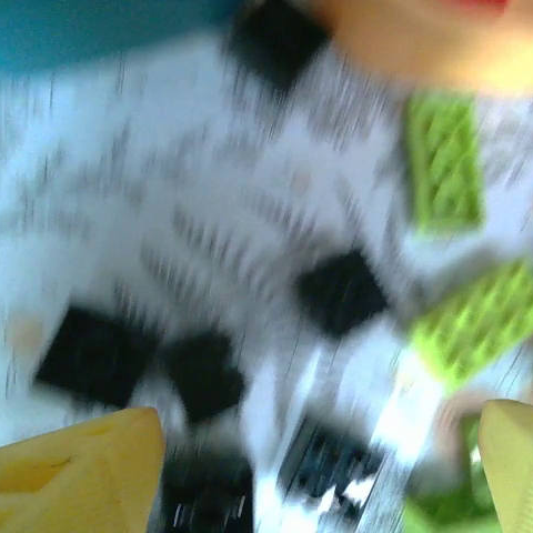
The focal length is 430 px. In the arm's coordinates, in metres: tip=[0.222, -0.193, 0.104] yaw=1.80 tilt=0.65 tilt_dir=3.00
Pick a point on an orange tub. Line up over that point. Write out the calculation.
Orange tub: at (514, 49)
Where the gripper would land: (262, 381)
Error right in the image ≈ 0.088 m
Error up in the image ≈ 0.124 m
Image right, in the arm's axes = (cos(yaw), sin(yaw)) = (cos(1.80), sin(1.80)) = (-0.227, 0.974)
Image up, in the arm's axes = (-sin(yaw), cos(yaw)) = (-0.974, -0.227)
Move = error right × image right + error up × image up = 0.088 × (-0.227, 0.974) + 0.124 × (-0.974, -0.227) = (-0.141, 0.058) m
Target = tip + move = (0.222, -0.193) + (-0.141, 0.058) = (0.081, -0.135) m
Distance to move = √((-0.141)² + 0.058²) = 0.152 m
Lined up to begin with (within 0.02 m)? 0.152 ≥ 0.02, so no
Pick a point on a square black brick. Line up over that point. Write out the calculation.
Square black brick: at (98, 358)
Where the gripper would land: (262, 381)
Error right in the image ≈ -0.059 m
Error up in the image ≈ 0.013 m
Image right, in the arm's axes = (cos(yaw), sin(yaw)) = (cos(1.80), sin(1.80)) = (-0.227, 0.974)
Image up, in the arm's axes = (-sin(yaw), cos(yaw)) = (-0.974, -0.227)
Move = error right × image right + error up × image up = -0.059 × (-0.227, 0.974) + 0.013 × (-0.974, -0.227) = (0.001, -0.060) m
Target = tip + move = (0.222, -0.193) + (0.001, -0.060) = (0.223, -0.253) m
Distance to move = √(0.001² + (-0.060)²) = 0.060 m
Lined up to begin with (within 0.02 m)? 0.060 ≥ 0.02, so no
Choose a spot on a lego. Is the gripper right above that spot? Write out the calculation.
Lego: at (440, 138)
Where the gripper would land: (262, 381)
Error right in the image ≈ 0.082 m
Error up in the image ≈ 0.109 m
Image right, in the arm's axes = (cos(yaw), sin(yaw)) = (cos(1.80), sin(1.80)) = (-0.227, 0.974)
Image up, in the arm's axes = (-sin(yaw), cos(yaw)) = (-0.974, -0.227)
Move = error right × image right + error up × image up = 0.082 × (-0.227, 0.974) + 0.109 × (-0.974, -0.227) = (-0.125, 0.055) m
Target = tip + move = (0.222, -0.193) + (-0.125, 0.055) = (0.097, -0.138) m
Distance to move = √((-0.125)² + 0.055²) = 0.137 m
Lined up (within 0.02 m)? 0.137 ≥ 0.02, so no
